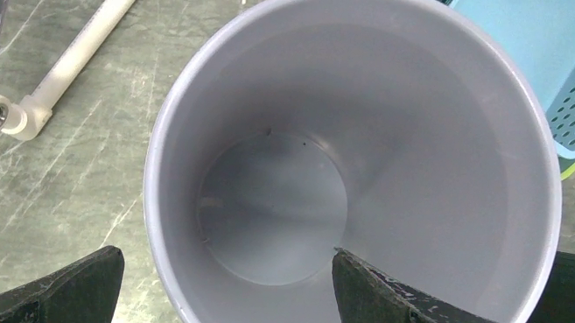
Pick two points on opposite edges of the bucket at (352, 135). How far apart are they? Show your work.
Physical span ≈ 24.4 cm
Opposite edges: (164, 286), (530, 89)
Apparent span = √((530 − 164)² + (286 − 89)²) = 416 px
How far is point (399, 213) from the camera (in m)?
0.379
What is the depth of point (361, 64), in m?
0.289
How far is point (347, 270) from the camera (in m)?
0.127
